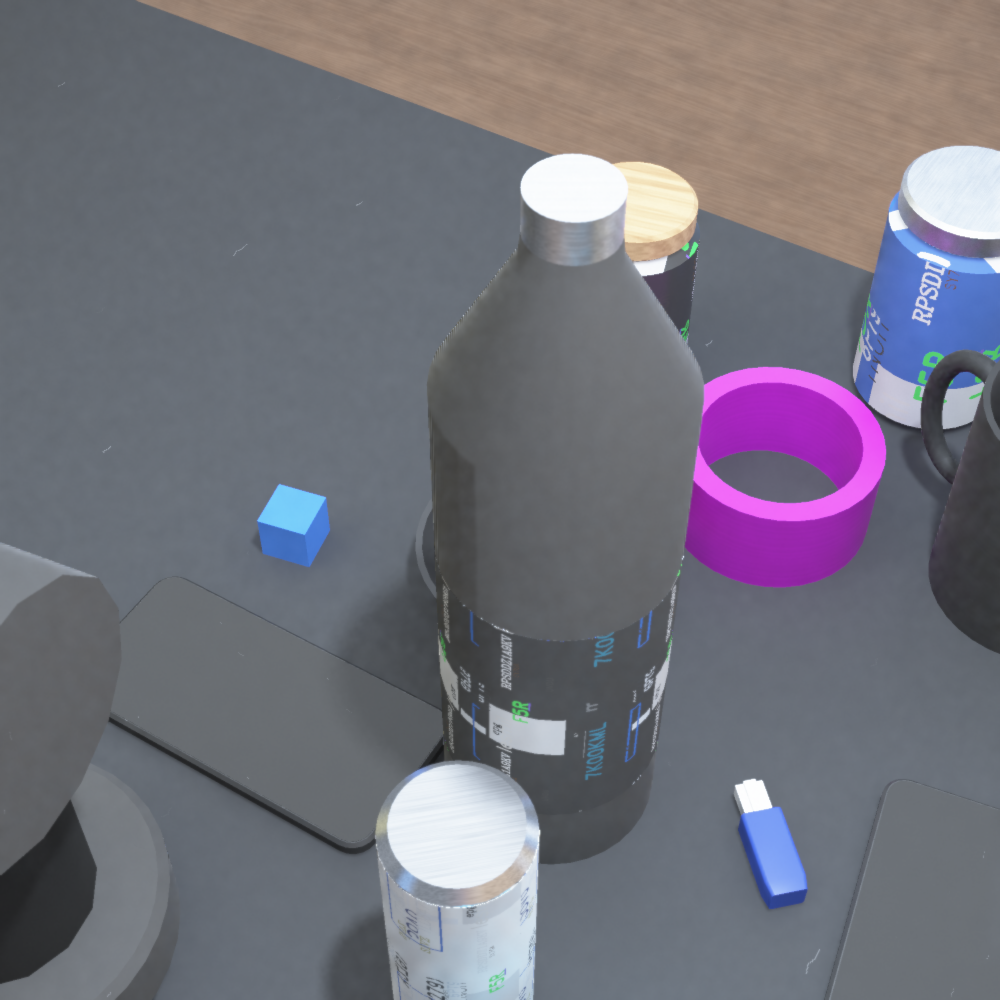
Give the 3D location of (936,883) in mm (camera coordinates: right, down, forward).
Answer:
(174, 153, 653)

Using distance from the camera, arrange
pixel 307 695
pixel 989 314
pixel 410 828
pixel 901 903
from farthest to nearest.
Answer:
pixel 989 314, pixel 307 695, pixel 901 903, pixel 410 828

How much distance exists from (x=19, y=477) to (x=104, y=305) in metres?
0.126

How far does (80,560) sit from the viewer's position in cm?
77.0

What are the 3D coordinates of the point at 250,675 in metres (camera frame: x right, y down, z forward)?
(-0.109, 0.077, 0.718)

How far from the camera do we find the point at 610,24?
233.2 centimetres

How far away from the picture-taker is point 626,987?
24.93 inches

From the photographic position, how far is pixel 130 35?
3.446 ft

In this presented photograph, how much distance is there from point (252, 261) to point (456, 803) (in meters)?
0.457

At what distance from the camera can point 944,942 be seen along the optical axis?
0.637 m

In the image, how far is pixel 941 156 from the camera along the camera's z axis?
2.503ft

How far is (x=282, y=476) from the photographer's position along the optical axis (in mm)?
805

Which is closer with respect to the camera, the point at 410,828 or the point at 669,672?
the point at 410,828

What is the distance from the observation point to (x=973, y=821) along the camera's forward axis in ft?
2.202

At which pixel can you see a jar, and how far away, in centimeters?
(934, 285), 75.2 centimeters

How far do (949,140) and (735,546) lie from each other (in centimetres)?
157.2

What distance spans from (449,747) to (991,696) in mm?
246

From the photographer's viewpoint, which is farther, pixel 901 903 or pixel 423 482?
pixel 423 482
